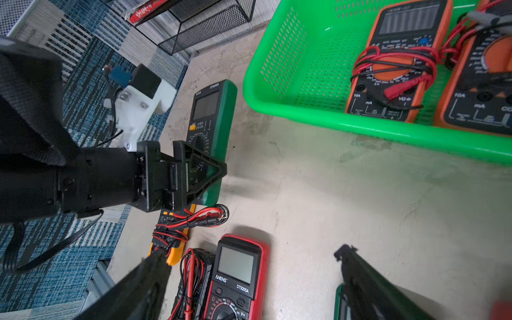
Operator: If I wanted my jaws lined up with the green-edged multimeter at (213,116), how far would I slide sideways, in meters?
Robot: 0.055 m to the left
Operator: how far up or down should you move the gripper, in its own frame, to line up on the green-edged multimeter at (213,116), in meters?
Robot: 0.027 m up
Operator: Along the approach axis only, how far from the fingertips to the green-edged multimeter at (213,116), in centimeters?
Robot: 17.6 cm
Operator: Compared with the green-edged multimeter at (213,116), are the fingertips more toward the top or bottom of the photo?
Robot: bottom
